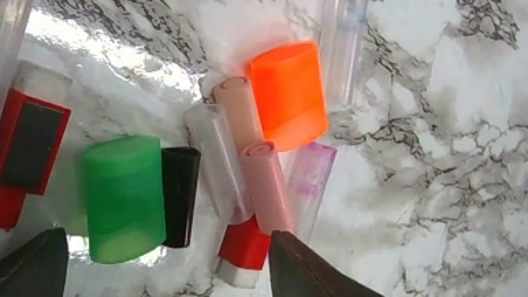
Q1. The green cap at 122,169 — real length?
A1. 1.3in

Q2. How wide does the green cap at 122,169 measure?
A2. 0.8in

Q3. From where this photo was taken, how far away is the red cap at 246,244?
A3. 7.2in

Q4. Along the viewing direction, how far away is the pen cap at 286,73?
A4. 6.8in

